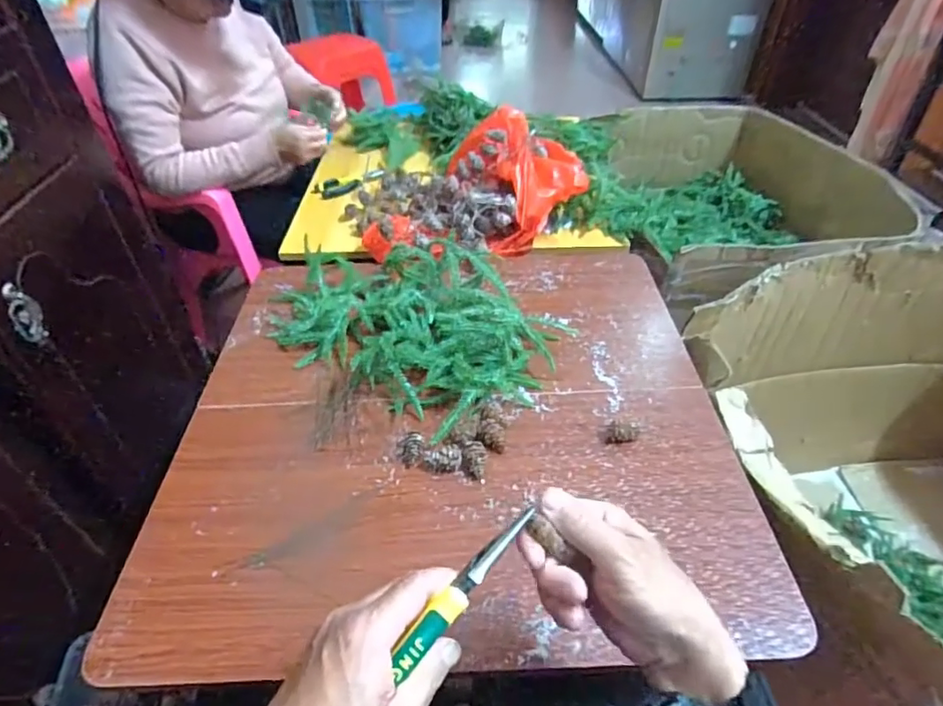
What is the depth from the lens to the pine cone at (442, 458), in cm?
56.1
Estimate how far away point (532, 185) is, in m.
0.855
